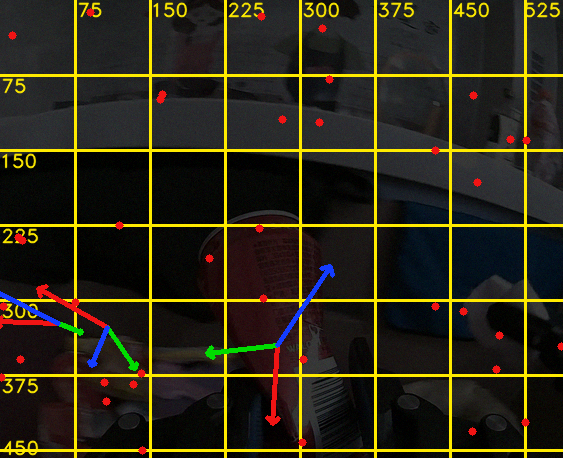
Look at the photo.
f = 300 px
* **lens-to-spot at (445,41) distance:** 742 millimeters
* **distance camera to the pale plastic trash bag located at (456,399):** 322 millimeters
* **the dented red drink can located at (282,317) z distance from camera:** 92 millimeters
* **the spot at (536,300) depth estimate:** 123 millimeters
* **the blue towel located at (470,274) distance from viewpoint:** 328 millimeters
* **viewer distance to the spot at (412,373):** 385 millimeters
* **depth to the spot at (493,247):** 319 millimeters
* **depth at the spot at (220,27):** 770 millimeters
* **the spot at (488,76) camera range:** 708 millimeters
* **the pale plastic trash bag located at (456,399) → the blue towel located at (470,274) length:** 189 millimeters
